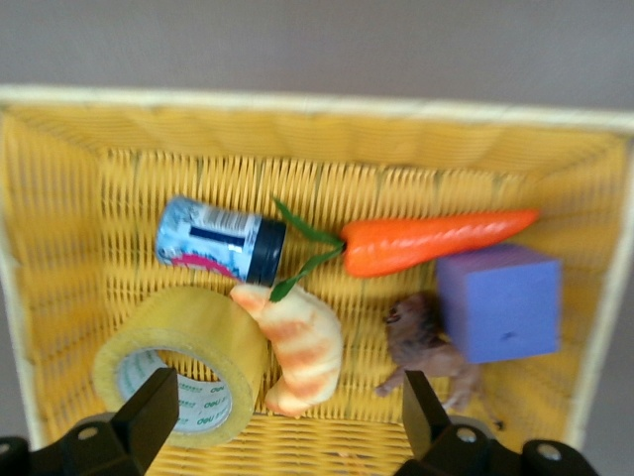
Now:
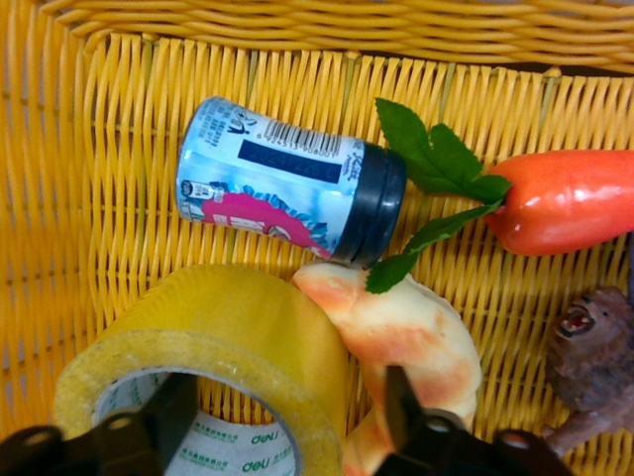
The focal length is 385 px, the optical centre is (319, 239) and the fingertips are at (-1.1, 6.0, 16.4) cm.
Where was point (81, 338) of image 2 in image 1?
[100, 330]
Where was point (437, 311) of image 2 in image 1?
[312, 311]
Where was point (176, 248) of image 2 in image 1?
[158, 274]
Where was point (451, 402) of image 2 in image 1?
[317, 363]
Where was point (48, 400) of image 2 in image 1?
[82, 369]
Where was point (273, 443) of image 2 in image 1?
[223, 391]
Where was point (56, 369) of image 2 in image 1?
[88, 350]
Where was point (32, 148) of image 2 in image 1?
[67, 219]
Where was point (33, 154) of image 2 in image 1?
[68, 223]
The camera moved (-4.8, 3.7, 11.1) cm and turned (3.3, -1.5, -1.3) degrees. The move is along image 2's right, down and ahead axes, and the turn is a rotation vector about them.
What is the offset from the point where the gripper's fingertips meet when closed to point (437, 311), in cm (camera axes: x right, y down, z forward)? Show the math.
Same point in image 1: (312, 311)
Lens distortion: small
Without the rotation = (312, 311) rotated by (-3.3, 1.5, 1.3) degrees = (320, 334)
Shift in x = 320 − 437 = -117 px
Pixels from centre = 320 − 319 = 1 px
Depth = (focal length × move right − pixels from centre × move ahead) / shift = (385 × (-4.8) − 1 × 11.1) / (-117) = (-1848 − 11.1) / (-117) = -1859.1 / (-117) = 15.9 cm
Right of the camera = (x − centre x) × depth / focal length = (437 − 319) × 15.9 / 385 = 4.9 cm
Down from the camera = (y − centre y) × depth / focal length = (311 − 239) × 15.9 / 385 = 3.0 cm
From the fingertips = (right, down, depth) − fingertips = (4.9, 3.0, 15.9) − (-1.1, 6.0, 16.4) = (6.0, -3.0, -0.5) cm
Between the fingers? no
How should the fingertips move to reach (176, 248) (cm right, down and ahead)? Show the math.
Same point in image 1: (158, 274)
Lens distortion: small
Without the rotation = (158, 274) rotated by (-3.3, 1.5, 1.3) degrees = (168, 292)
Shift in y = 292 − 248 = 44 px
Pixels from centre = 292 − 239 = 53 px
Depth = (focal length × move down − pixels from centre × move ahead) / shift = (385 × 3.7 − 53 × 11.1) / 44 = (1424.5 − 588.3) / 44 = 836.2 / 44 = 19.0 cm
Right of the camera = (x − centre x) × depth / focal length = (176 − 319) × 19.0 / 385 = -7.1 cm
Down from the camera = (y − centre y) × depth / focal length = (248 − 239) × 19.0 / 385 = 0.4 cm
From the fingertips = (right, down, depth) − fingertips = (-7.1, 0.4, 19.0) − (-1.1, 6.0, 16.4) = (-6.0, -5.6, 2.6) cm
Between the fingers? no
